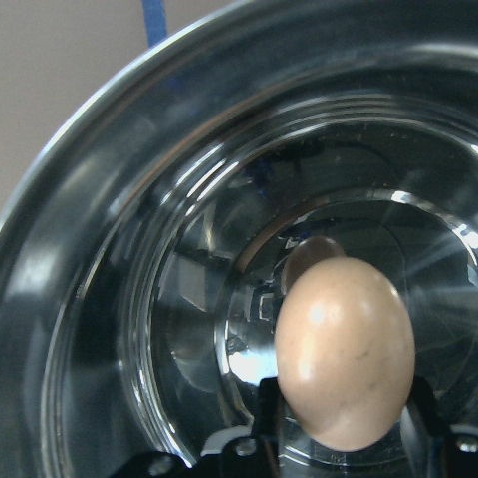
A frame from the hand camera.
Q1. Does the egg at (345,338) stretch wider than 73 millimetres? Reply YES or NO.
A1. NO

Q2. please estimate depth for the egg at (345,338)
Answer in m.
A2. 0.137 metres

